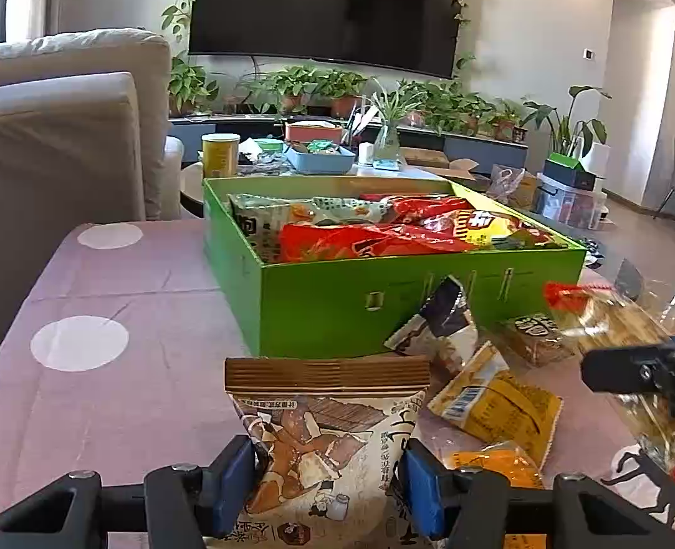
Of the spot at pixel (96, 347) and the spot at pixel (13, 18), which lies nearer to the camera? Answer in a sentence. Comparing the spot at pixel (96, 347) with the spot at pixel (13, 18), the nearer to the camera is the spot at pixel (96, 347).
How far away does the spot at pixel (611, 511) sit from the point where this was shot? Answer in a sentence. The distance from the camera to the spot at pixel (611, 511) comes out to 72 millimeters.
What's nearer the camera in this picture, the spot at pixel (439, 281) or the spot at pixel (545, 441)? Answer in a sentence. The spot at pixel (439, 281) and the spot at pixel (545, 441) differ in depth, and the closer of them is the spot at pixel (545, 441).
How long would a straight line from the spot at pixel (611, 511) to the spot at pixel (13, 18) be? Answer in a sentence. The spot at pixel (611, 511) and the spot at pixel (13, 18) sit about 2435 millimeters from each other.
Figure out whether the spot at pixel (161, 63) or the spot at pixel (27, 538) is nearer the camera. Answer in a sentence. Between the spot at pixel (27, 538) and the spot at pixel (161, 63), the one more in the foreground is the spot at pixel (27, 538).
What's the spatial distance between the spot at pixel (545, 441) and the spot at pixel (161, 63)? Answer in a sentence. The spot at pixel (161, 63) lies at a distance from the spot at pixel (545, 441) of about 633 millimeters.
